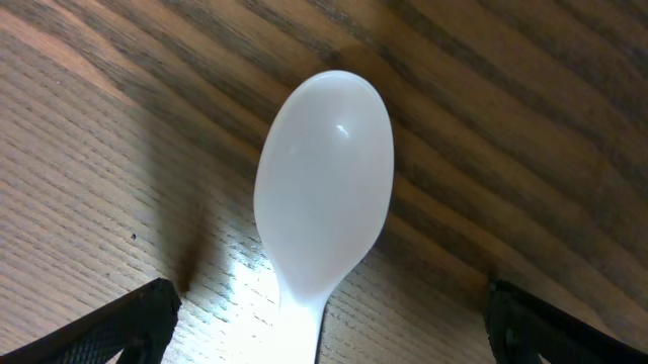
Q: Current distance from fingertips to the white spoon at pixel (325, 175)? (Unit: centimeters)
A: 3.8
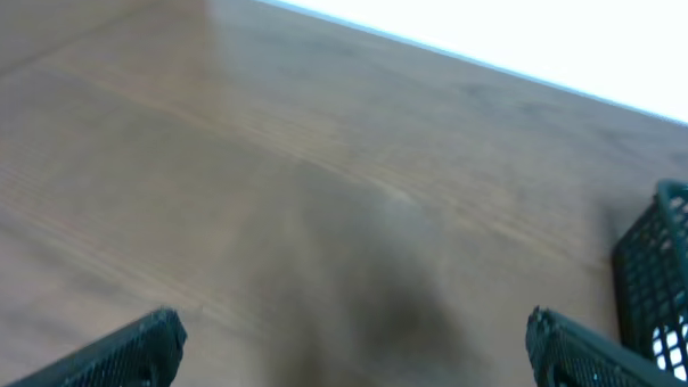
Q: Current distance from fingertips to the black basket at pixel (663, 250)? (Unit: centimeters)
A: 32.3
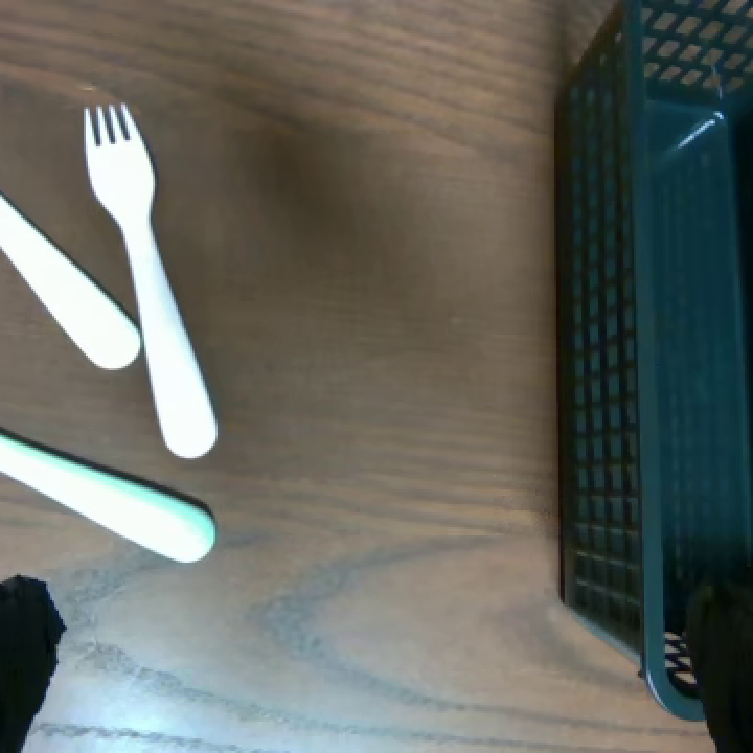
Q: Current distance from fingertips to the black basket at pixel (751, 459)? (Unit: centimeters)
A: 30.1
